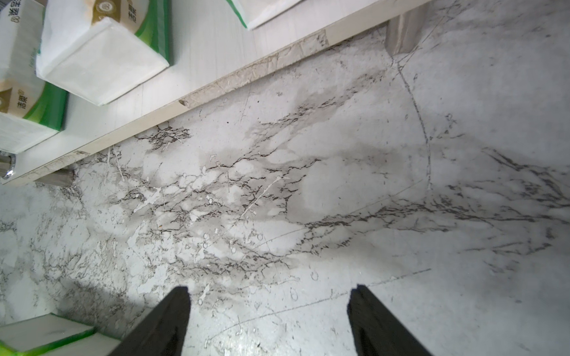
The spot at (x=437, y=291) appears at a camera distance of 14.7 centimetres.
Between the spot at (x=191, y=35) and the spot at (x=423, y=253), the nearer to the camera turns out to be the spot at (x=423, y=253).
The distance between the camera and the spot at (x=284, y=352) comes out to 16.9 centimetres.
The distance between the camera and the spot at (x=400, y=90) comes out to 17.7 centimetres.
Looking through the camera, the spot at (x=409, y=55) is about 17.9 centimetres away.
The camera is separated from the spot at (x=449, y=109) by 16.3 centimetres.
